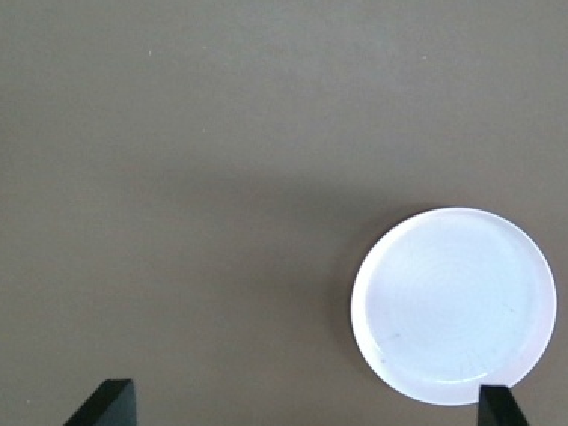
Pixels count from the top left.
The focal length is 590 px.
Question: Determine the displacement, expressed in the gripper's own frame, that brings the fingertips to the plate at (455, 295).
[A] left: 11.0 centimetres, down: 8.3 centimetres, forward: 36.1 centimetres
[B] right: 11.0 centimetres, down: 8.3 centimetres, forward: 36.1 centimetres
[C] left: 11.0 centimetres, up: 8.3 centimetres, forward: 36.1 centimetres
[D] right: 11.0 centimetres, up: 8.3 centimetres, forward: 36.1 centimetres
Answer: [B]

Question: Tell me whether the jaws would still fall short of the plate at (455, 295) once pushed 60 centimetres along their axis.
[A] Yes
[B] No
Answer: [B]

